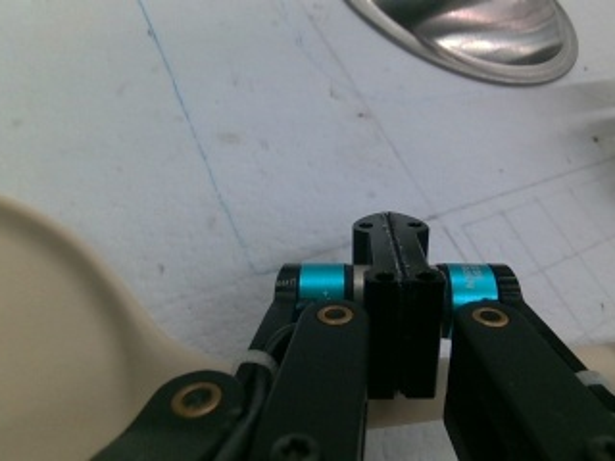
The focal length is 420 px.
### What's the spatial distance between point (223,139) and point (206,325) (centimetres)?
about 6.0 centimetres

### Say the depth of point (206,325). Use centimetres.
about 10.4 centimetres

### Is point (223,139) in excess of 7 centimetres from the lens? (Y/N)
Y

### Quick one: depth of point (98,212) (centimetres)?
about 11.4 centimetres

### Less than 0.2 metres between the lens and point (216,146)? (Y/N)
Y

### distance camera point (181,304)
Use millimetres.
about 106 millimetres

